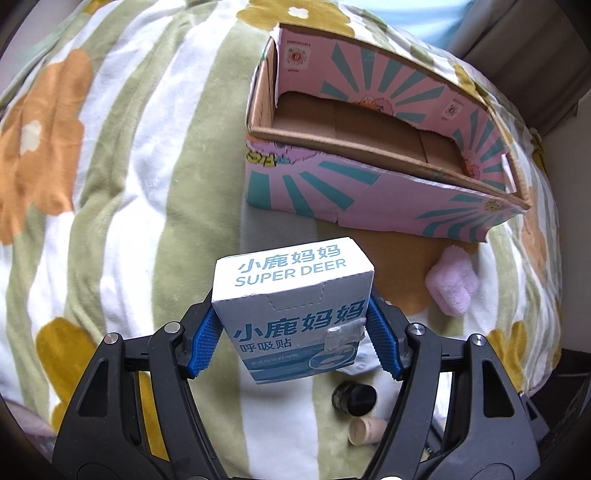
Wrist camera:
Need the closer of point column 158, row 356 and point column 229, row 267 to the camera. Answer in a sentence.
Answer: When point column 158, row 356 and point column 229, row 267 are compared by distance to the camera, the closer is point column 158, row 356.
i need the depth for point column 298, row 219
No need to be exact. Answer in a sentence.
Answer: The camera sees point column 298, row 219 at a depth of 23 cm.
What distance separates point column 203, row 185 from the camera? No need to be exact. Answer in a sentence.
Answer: Point column 203, row 185 sits 22 cm from the camera.
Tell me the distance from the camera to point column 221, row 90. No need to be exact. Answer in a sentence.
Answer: The range from the camera to point column 221, row 90 is 26 cm.
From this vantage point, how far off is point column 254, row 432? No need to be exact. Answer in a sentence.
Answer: As far as I can tell, point column 254, row 432 is 16 cm from the camera.
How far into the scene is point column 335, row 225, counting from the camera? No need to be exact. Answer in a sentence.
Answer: The distance from the camera to point column 335, row 225 is 24 cm.
